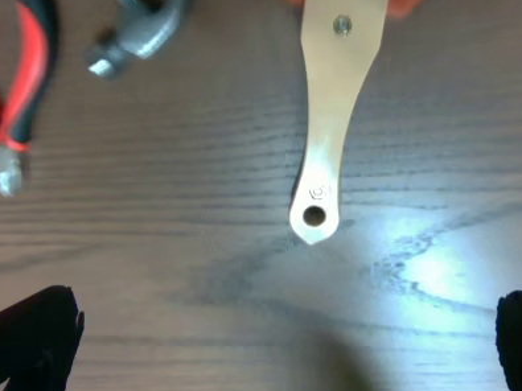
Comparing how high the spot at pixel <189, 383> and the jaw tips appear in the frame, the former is lower.
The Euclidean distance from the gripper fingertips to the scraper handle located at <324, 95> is 113 millimetres.
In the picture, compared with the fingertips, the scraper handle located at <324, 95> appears higher.
